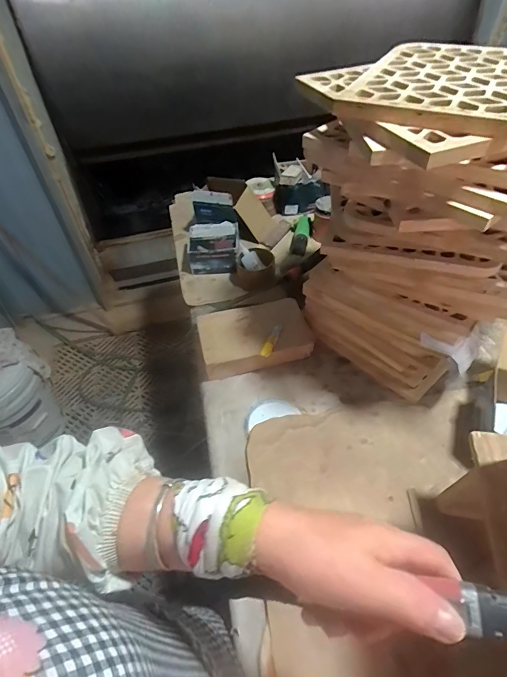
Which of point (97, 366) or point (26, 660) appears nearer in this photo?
point (26, 660)

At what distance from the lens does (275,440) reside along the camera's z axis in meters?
0.690

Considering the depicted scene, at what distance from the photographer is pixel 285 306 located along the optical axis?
860mm

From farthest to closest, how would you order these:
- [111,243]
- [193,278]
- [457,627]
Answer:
[111,243]
[193,278]
[457,627]

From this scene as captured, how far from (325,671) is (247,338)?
52.9 cm

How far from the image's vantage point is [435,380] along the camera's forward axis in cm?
78.5

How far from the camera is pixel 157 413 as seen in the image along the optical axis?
5.067 feet

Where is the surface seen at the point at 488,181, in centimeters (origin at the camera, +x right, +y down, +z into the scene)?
(27.6, -18.4, 44.9)

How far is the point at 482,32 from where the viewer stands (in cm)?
199.2

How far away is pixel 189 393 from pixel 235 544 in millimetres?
1349

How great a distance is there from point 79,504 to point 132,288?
5.337 feet

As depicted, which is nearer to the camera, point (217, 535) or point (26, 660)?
point (26, 660)

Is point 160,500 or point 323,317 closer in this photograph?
point 160,500

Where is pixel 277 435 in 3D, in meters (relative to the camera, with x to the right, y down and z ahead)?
(0.044, 0.177, 0.695)

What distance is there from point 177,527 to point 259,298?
0.693 metres

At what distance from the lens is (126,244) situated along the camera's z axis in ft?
5.076

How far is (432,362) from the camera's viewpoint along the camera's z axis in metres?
0.739

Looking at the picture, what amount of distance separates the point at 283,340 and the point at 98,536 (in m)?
0.586

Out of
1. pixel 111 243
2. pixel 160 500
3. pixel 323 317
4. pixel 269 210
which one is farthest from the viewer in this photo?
pixel 111 243

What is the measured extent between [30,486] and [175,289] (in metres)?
1.558

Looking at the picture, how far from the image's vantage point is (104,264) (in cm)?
159.6

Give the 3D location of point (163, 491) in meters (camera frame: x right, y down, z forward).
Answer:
(-0.067, 0.113, 0.282)

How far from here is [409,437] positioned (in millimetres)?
696
